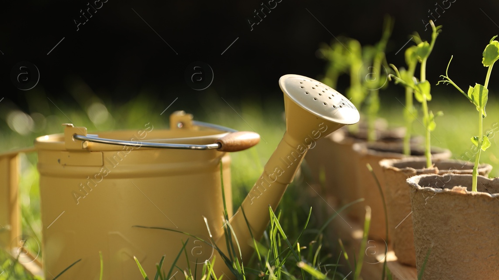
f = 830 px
length (the green seedling at pixel (481, 95))	9.7 cm
the metal wire handle at pixel (158, 144) observed depth	55.0 cm
the green seedling at pixel (481, 95) observed depth	51.4 cm
